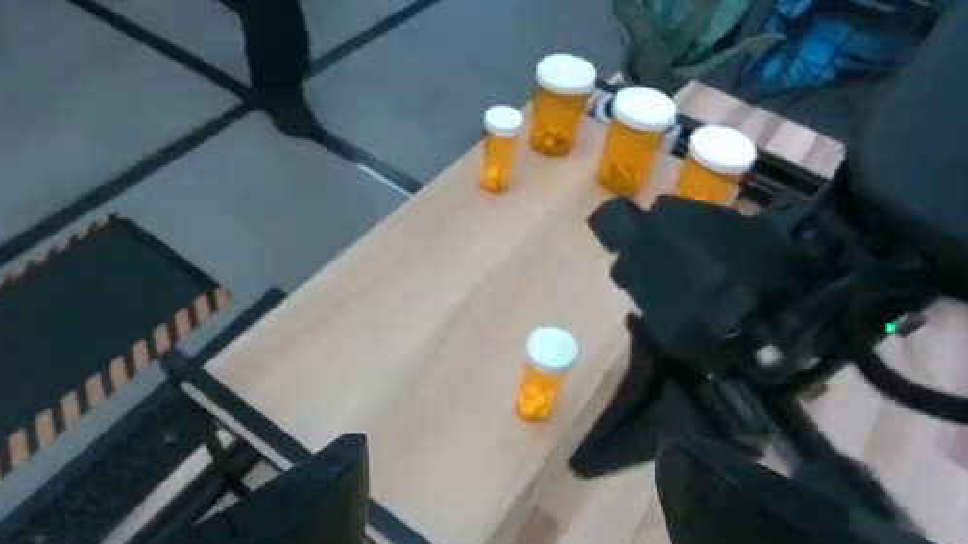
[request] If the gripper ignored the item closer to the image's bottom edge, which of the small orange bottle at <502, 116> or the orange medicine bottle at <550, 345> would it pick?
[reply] the small orange bottle
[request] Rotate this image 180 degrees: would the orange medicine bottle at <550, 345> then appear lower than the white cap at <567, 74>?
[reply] no
